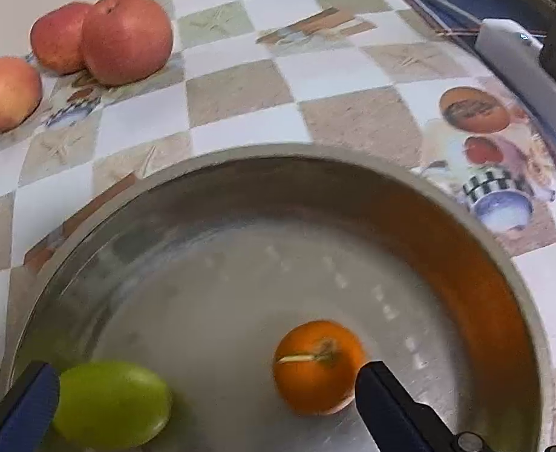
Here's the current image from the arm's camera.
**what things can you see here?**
there's a metal bowl or pan with a green fruit and an orange fruit in it, some reddish fruits, a checkered tablecloth and dark gripper fingers.

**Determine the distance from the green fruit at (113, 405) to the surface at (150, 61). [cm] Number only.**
24.4

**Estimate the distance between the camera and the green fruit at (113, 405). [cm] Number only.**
12.1

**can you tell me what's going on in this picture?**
a gripper is held over a round metal container with a couple of fruits in it, sitting on a checkered, patterned tablecloth with more fruit nearby.

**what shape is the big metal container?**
it's round with a raised rim.

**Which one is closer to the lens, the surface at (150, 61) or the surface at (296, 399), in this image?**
surface at (296, 399)

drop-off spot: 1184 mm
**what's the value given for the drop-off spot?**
the drop-off spot is given as 1184 mm.

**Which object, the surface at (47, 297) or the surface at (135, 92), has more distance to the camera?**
surface at (135, 92)

